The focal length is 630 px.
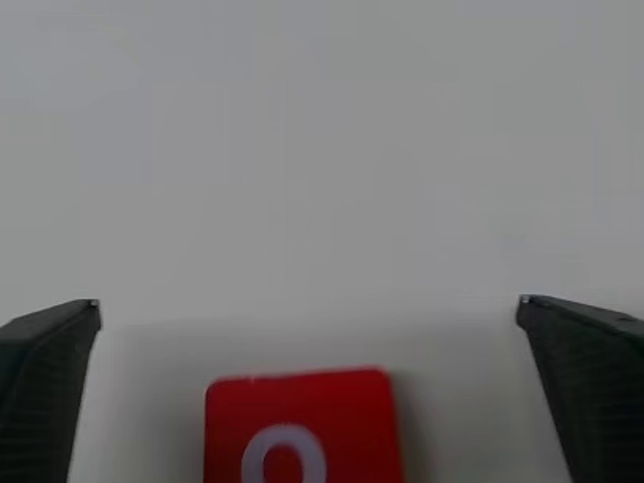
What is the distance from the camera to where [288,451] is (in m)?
0.09

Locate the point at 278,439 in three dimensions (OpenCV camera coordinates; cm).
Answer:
(-0.6, 2.9, 9.3)

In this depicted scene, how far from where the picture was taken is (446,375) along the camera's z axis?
4.16 inches

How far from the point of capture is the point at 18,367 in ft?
0.22

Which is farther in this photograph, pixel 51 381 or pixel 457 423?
pixel 457 423

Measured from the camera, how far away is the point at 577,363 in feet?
0.29

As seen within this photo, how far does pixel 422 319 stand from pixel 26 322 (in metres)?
0.06

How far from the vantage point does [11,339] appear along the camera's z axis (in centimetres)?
7.3

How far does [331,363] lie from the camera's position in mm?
107

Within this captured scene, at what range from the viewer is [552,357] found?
9.2 centimetres

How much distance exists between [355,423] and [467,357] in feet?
0.08

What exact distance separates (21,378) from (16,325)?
21 millimetres

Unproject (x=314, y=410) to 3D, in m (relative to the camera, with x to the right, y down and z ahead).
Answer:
(-0.001, 0.025, 0.095)

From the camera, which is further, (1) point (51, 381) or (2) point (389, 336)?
(2) point (389, 336)

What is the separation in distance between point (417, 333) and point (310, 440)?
0.03 meters

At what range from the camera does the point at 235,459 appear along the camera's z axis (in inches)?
3.61

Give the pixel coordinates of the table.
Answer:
(256,85)
